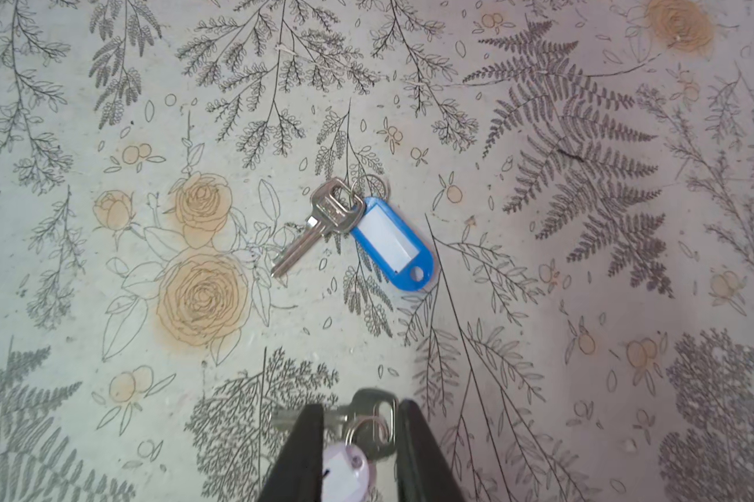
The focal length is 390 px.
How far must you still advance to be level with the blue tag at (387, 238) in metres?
About 0.095 m.
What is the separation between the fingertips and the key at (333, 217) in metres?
About 0.102 m.
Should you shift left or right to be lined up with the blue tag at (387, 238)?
Right.
